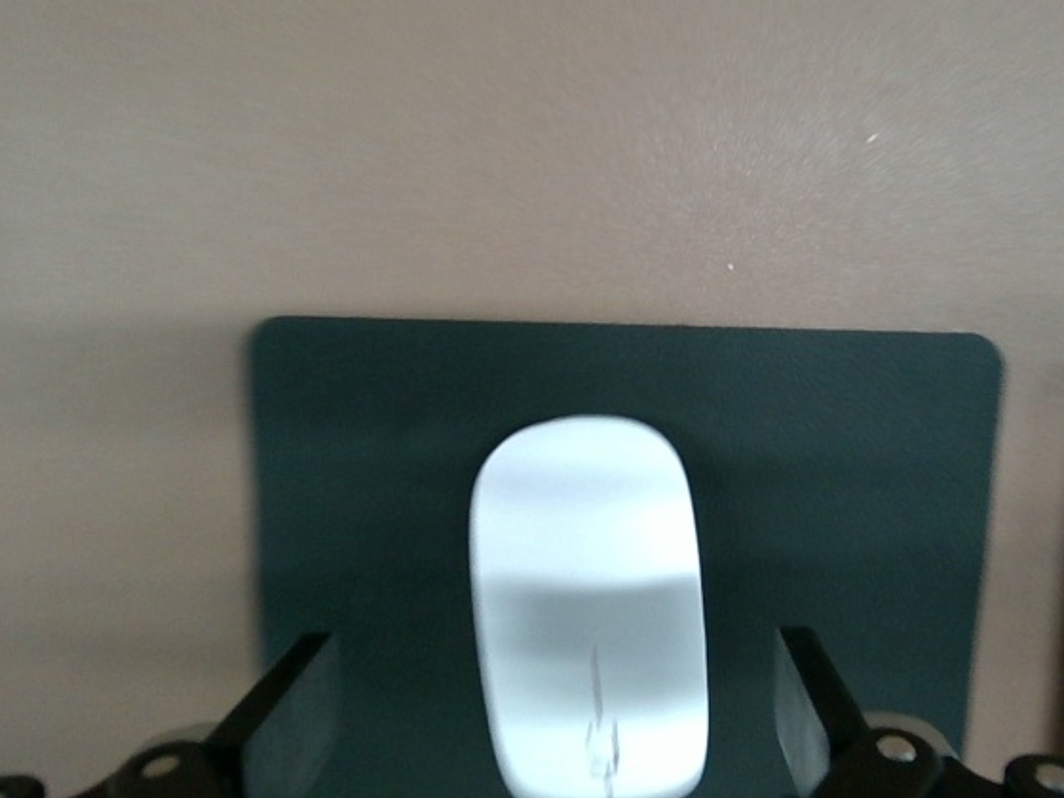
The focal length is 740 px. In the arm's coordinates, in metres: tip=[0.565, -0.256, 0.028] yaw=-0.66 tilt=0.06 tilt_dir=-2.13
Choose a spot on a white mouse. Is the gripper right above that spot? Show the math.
White mouse: pixel (588, 599)
Where the gripper would land: (567, 593)
Offset right in the image ≈ 0.005 m
Offset up in the image ≈ -0.002 m
Image right, in the arm's axes = (cos(yaw), sin(yaw)) = (cos(-0.66), sin(-0.66)) = (0.790, -0.613)
Image up, in the arm's axes = (-sin(yaw), cos(yaw)) = (0.613, 0.790)
Move = offset right × image right + offset up × image up = 0.005 × (0.790, -0.613) + (-0.002) × (0.613, 0.790) = (0.003, -0.005) m
Target = tip + move = (0.565, -0.256) + (0.003, -0.005) = (0.568, -0.261) m
Length of the move = √(0.003² + (-0.005)²) = 0.006 m
Lined up (within 0.02 m)? 0.006 < 0.02, so yes
